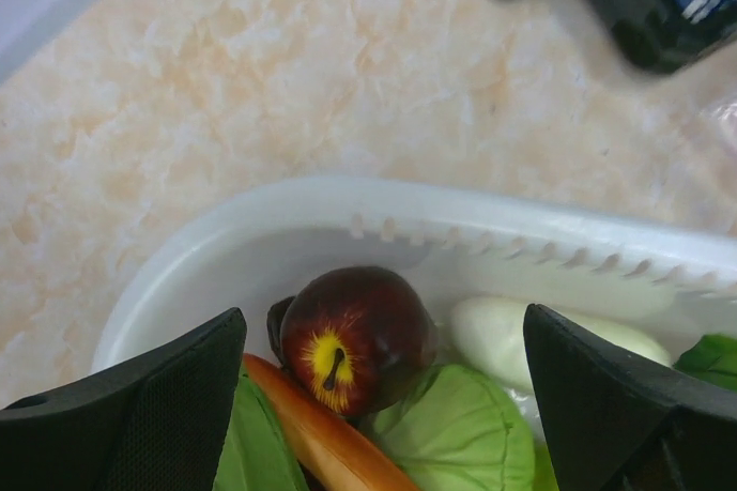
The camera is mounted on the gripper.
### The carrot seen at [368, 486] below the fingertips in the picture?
yes

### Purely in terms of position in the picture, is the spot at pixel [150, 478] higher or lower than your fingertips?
lower

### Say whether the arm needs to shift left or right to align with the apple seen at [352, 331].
left

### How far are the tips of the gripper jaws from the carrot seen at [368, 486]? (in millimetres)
about 90 mm

